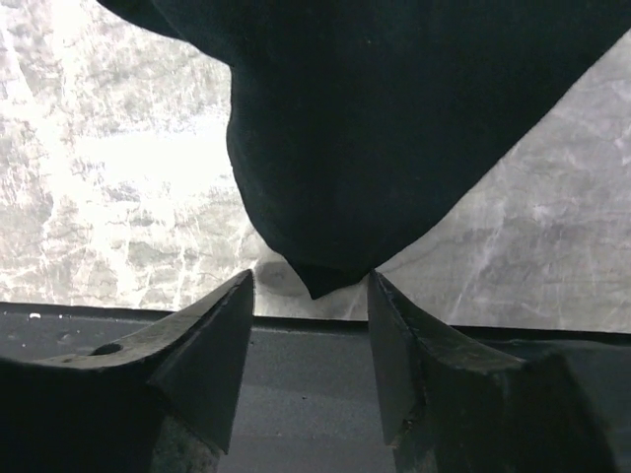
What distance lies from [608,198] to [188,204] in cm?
14.6

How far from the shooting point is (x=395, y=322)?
0.094 metres

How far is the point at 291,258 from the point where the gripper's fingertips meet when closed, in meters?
0.012

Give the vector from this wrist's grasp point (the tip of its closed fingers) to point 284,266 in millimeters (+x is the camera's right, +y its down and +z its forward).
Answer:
(-10, -6, 3)

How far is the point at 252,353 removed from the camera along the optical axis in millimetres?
171

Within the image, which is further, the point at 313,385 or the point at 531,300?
the point at 313,385

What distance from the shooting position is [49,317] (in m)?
0.179

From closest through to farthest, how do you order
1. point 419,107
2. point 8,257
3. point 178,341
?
1. point 178,341
2. point 419,107
3. point 8,257

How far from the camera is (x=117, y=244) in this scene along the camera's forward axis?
159 millimetres

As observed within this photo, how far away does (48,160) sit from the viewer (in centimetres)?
14.6

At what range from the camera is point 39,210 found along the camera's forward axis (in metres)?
0.157

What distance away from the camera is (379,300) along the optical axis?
0.118m

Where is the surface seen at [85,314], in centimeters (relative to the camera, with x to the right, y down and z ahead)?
(-11.0, 3.7, 17.7)

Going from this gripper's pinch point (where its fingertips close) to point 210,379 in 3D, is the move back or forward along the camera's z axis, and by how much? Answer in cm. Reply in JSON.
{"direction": "back", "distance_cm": 5.6}

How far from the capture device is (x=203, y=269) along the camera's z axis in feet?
0.519

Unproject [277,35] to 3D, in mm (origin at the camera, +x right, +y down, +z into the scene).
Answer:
(-14, -58, 113)

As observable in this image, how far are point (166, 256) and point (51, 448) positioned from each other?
0.389 ft

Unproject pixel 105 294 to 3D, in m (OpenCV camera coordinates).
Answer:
(-0.097, 0.026, 0.171)

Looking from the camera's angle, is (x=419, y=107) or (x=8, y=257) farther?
(x=8, y=257)

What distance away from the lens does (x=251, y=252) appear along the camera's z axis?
0.498ft

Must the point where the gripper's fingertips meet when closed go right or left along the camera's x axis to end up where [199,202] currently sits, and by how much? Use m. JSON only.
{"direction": "left", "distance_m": 0.041}

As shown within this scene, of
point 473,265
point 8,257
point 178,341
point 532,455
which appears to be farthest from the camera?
point 8,257

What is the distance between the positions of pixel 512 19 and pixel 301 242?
95 millimetres

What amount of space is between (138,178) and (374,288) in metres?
0.096

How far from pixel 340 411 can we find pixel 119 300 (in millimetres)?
112

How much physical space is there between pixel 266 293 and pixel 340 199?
2.06 inches

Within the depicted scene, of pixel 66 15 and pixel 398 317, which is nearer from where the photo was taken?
pixel 398 317
